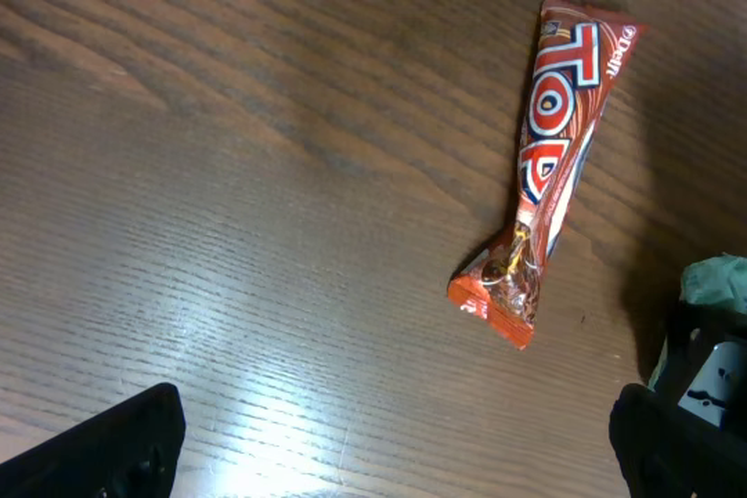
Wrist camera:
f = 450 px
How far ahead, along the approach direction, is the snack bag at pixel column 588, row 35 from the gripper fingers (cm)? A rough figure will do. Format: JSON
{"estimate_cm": 17}
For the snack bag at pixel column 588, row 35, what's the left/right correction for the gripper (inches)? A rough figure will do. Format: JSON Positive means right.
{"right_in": 4}
